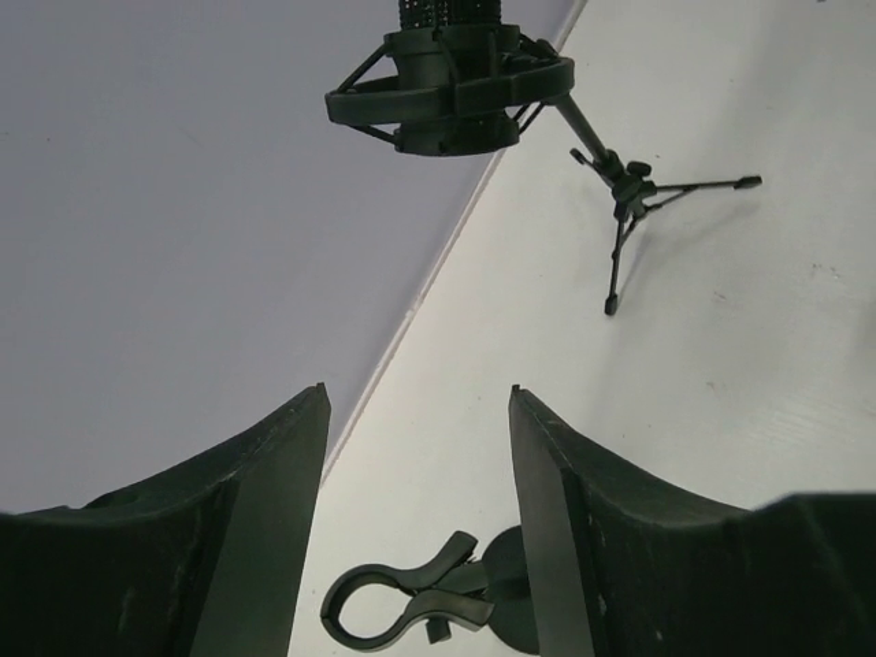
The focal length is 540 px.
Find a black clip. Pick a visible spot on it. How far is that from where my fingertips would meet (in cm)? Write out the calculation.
Where the fingertips would meet: at (418, 402), depth ~ 14.9 cm
Black clip: at (445, 589), depth ~ 30.7 cm
Ahead = object depth - fingertip depth = 30.7 - 14.9 = 15.8 cm
Right of the fingertips ~ 0.9 cm
Down from the fingertips ~ 12.7 cm
Straight-line distance = sqrt(ahead**2 + right**2 + down**2) = sqrt(15.8**2 + 0.9**2 + 12.7**2) = 20.3 cm
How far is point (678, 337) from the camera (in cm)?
50.3
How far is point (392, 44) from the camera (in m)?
0.207
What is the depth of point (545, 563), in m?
0.101
